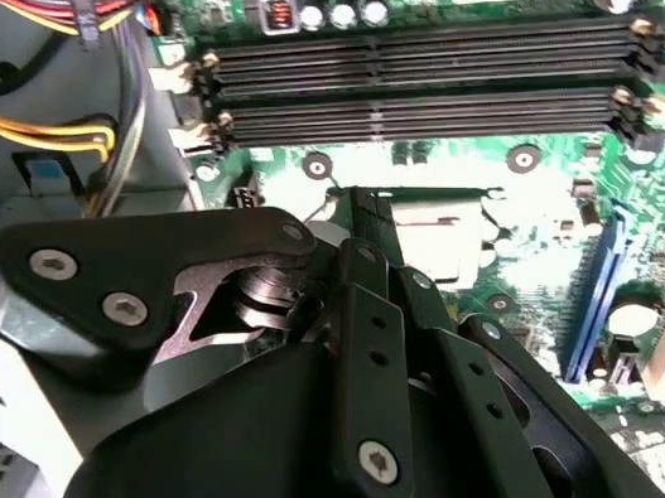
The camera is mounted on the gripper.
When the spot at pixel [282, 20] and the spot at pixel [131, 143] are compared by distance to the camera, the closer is the spot at pixel [282, 20].
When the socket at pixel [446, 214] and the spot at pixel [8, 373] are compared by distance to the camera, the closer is the spot at pixel [8, 373].
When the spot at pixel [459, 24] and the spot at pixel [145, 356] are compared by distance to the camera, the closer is the spot at pixel [145, 356].
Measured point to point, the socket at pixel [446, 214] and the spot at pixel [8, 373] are 6 inches apart.
